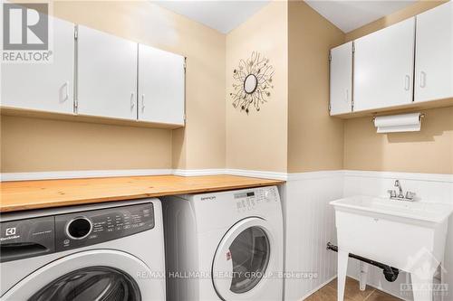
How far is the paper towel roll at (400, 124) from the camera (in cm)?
181.8
